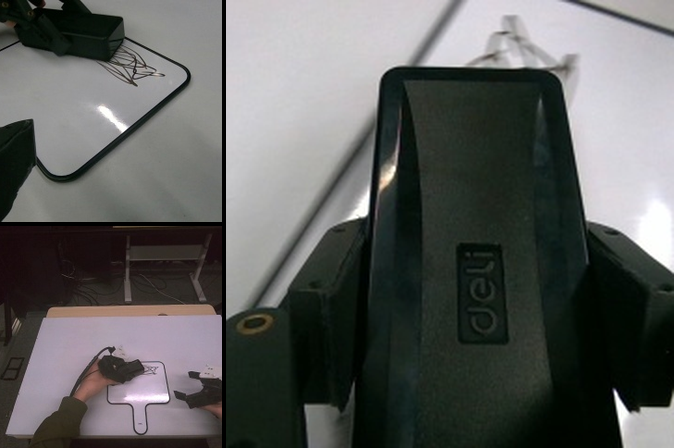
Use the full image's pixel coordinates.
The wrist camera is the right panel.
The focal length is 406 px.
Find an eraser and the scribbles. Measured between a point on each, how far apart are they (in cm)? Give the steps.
Eraser: at (479, 232), depth ≈ 8.0 cm
Scribbles: at (516, 41), depth ≈ 16.0 cm
Difference in the image plane ≈ 7.8 cm
Depth difference = 16.0 − 8.0 = 8.0 cm
Distance = √(difference in the image plane² + depth difference²) = √(7.8² + 8.0²) = 11.2 cm
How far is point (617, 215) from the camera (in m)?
0.127
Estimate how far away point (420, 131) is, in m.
0.091
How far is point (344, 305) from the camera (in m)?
0.069
